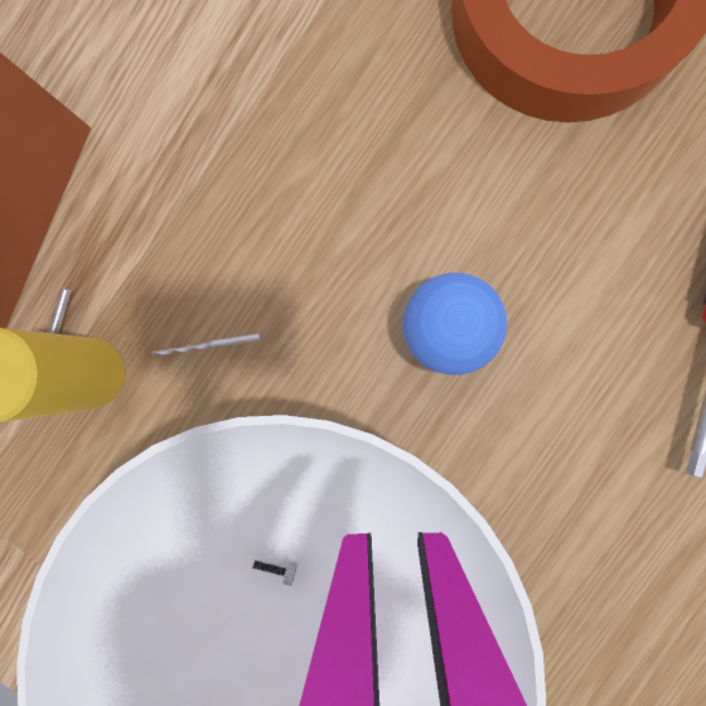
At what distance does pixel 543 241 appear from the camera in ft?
0.762

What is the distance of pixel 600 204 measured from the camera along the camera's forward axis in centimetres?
23.1

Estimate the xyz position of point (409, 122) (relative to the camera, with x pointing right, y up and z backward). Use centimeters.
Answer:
(2.6, 10.8, -23.7)

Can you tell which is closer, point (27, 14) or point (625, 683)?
point (625, 683)

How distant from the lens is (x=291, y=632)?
22.9cm

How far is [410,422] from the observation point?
23.3 cm

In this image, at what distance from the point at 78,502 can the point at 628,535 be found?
0.255 metres

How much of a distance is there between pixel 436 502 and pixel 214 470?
0.092 m

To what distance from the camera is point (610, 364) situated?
0.751 feet

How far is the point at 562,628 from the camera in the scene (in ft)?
0.743

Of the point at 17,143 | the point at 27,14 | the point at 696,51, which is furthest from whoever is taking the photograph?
the point at 27,14

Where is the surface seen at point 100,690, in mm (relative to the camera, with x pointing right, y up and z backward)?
(-103, -137, -205)

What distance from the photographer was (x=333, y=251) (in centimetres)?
23.8

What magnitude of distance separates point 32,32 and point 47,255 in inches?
4.43

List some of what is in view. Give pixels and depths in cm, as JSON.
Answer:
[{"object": "bolt", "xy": [277, 570], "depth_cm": 22.4}, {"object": "bowl", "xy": [231, 625], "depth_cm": 23.1}, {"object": "ball", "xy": [454, 323], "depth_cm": 19.1}, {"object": "cylinder", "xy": [56, 373], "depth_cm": 18.9}]

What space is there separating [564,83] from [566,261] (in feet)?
0.243

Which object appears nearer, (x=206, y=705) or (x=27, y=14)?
(x=206, y=705)

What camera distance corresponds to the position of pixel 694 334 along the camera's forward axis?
0.746 ft
